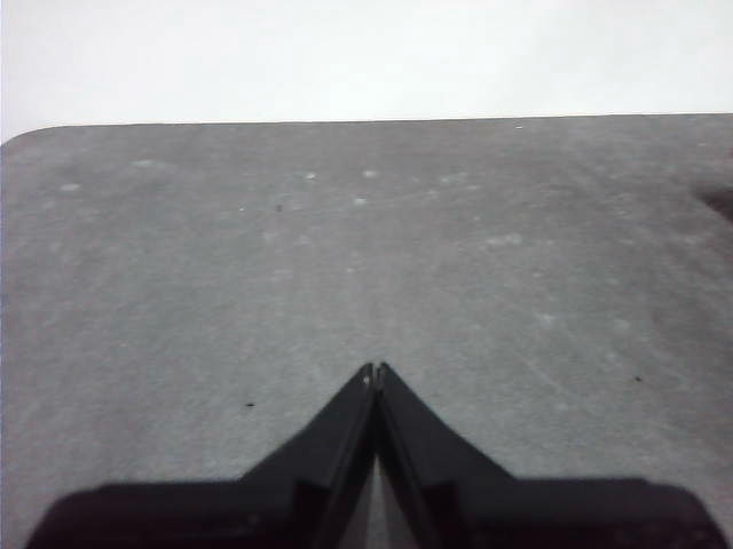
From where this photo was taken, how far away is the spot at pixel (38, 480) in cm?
23.6
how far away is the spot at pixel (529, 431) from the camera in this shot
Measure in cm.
26.3
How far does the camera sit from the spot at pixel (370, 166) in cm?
56.5
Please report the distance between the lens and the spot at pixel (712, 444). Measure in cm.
25.8
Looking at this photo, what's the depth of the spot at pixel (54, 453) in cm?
24.9
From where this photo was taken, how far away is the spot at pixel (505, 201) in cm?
49.6
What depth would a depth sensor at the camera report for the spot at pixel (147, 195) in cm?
49.8
